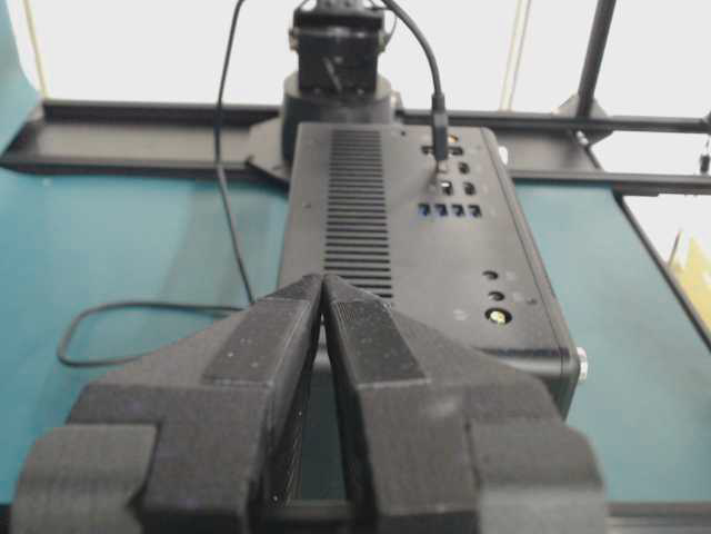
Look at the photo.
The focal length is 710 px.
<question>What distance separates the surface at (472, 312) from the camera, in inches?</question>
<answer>11.3 inches</answer>
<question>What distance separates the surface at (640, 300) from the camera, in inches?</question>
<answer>25.3 inches</answer>
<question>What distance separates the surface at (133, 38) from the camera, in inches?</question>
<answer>61.3 inches</answer>
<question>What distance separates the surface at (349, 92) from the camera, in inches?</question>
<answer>30.8 inches</answer>
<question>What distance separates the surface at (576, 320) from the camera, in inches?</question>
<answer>24.1 inches</answer>
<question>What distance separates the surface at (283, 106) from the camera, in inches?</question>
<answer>31.0 inches</answer>
